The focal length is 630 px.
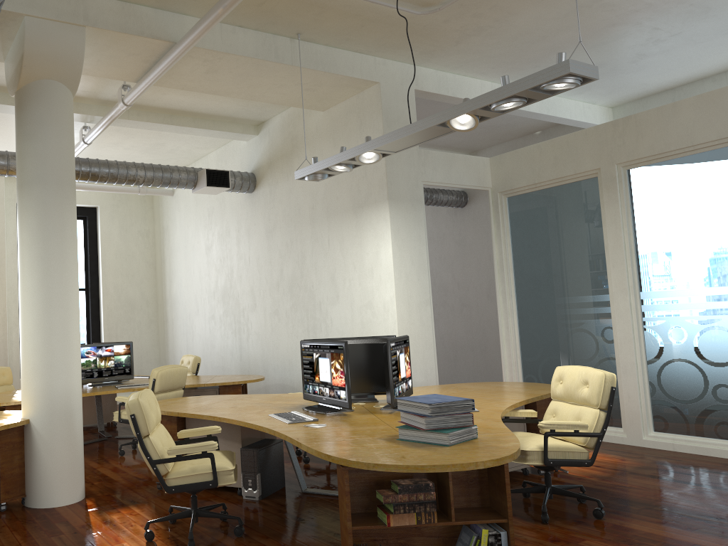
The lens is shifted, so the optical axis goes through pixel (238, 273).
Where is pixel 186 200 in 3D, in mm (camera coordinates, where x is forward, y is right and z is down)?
(11782, -961, -1349)

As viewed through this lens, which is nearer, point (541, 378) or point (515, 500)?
point (515, 500)

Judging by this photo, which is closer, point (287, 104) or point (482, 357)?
point (287, 104)

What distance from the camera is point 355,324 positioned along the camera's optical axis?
7.61 metres

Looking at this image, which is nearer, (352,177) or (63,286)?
(63,286)

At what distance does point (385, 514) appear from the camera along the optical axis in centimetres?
327

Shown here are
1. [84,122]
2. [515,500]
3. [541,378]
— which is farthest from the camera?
[84,122]

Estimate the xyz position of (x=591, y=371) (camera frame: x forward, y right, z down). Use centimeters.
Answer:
(451, 253, 70)

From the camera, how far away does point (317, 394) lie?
16.9ft

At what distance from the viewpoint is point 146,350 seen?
12823mm

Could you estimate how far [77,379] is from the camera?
5.57 meters

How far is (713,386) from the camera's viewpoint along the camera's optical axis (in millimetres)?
5968

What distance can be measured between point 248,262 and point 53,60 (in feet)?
16.3

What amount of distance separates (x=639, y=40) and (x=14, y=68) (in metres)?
6.78

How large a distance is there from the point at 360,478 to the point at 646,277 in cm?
472

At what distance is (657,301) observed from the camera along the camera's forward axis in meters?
6.40

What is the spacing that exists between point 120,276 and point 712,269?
9.61 metres

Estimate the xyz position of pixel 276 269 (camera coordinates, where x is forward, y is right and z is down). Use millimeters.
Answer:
(9131, 552, -46)

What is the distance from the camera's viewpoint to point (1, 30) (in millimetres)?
5562

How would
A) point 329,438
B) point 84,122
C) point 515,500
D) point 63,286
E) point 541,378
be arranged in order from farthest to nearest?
point 84,122 → point 541,378 → point 63,286 → point 515,500 → point 329,438

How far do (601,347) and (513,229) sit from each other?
5.68 feet

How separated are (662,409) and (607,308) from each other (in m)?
1.13

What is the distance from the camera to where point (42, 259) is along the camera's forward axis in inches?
215
